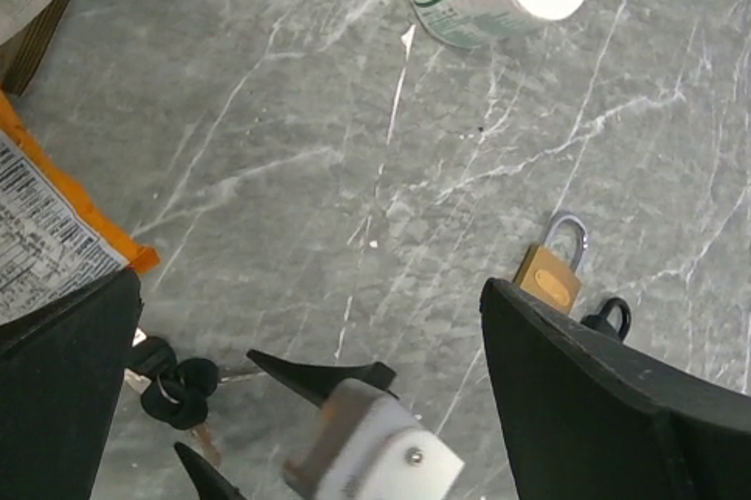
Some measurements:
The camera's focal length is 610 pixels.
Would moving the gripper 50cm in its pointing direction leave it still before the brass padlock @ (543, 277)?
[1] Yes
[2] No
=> 2
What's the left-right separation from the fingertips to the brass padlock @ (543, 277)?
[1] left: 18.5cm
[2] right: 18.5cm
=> 2
